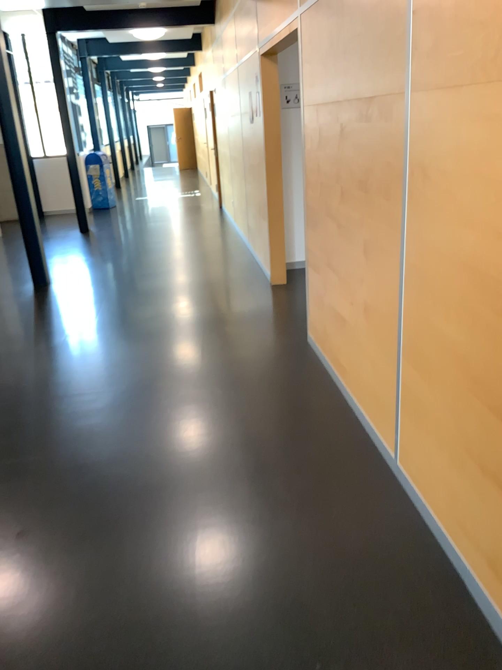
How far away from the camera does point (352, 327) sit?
2.85 meters

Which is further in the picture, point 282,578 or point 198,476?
point 198,476

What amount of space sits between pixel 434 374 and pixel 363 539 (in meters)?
0.71

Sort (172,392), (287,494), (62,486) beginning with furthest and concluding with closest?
1. (172,392)
2. (62,486)
3. (287,494)

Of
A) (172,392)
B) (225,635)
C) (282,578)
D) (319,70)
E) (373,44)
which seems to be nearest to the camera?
(225,635)

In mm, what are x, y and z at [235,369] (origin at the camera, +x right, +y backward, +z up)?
(-98, -3764, -278)

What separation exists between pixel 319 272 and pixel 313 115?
2.83ft

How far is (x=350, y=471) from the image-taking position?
101 inches

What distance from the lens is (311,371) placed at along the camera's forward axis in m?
3.65

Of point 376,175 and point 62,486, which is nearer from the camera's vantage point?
point 376,175

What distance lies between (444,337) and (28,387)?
2.82 meters

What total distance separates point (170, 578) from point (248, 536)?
1.13ft

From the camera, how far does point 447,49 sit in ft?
5.22

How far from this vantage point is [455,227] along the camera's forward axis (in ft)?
5.48

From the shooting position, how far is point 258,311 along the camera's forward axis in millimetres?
4848

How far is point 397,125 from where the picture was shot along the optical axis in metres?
1.99

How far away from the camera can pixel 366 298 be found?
2.60m

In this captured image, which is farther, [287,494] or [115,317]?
[115,317]

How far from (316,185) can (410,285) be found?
1.23m

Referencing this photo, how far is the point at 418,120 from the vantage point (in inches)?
71.7

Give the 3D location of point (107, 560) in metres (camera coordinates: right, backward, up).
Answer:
(-0.54, -2.12, -0.88)

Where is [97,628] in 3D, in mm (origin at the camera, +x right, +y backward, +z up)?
(-500, -1832, -981)

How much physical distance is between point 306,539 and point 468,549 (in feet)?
2.01
